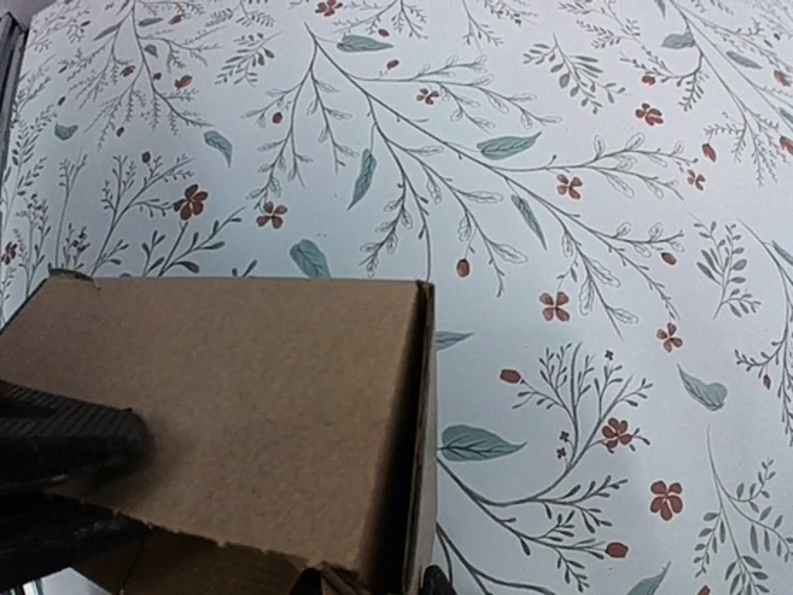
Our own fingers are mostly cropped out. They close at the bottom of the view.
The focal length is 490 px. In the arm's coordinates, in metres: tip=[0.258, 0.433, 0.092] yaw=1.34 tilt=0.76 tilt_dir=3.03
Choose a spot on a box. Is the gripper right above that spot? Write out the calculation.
Box: pixel (282, 394)
Going straight down, the gripper lands at: (394, 546)
Gap right in the picture ~ -0.010 m
Gap up in the picture ~ 0.037 m
Picture right, in the arm's axes = (cos(yaw), sin(yaw)) = (cos(1.34), sin(1.34)) = (0.229, 0.973)
Picture up, in the arm's axes = (-sin(yaw), cos(yaw)) = (-0.973, 0.229)
Move = gap right * picture right + gap up * picture up = -0.010 * (0.229, 0.973) + 0.037 * (-0.973, 0.229) = (-0.038, -0.001) m
New position = tip + move = (0.258, 0.433) + (-0.038, -0.001) = (0.220, 0.432) m
Distance to move = sqrt((-0.038)**2 + (-0.001)**2) = 0.038 m
Lined up (within 0.02 m)? 0.038 >= 0.02, so no
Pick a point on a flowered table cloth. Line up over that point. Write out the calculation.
Flowered table cloth: pixel (591, 166)
Going straight down, the gripper lands at: (394, 546)
Gap right in the picture ~ 0.105 m
Gap up in the picture ~ 0.162 m
Picture right, in the arm's axes = (cos(yaw), sin(yaw)) = (cos(1.34), sin(1.34)) = (0.229, 0.973)
Picture up, in the arm's axes = (-sin(yaw), cos(yaw)) = (-0.973, 0.229)
Move = gap right * picture right + gap up * picture up = 0.105 * (0.229, 0.973) + 0.162 * (-0.973, 0.229) = (-0.134, 0.139) m
New position = tip + move = (0.258, 0.433) + (-0.134, 0.139) = (0.124, 0.572) m
Distance to move = sqrt((-0.134)**2 + 0.139**2) = 0.193 m
Lined up to begin with (within 0.02 m)? 0.193 >= 0.02, so no
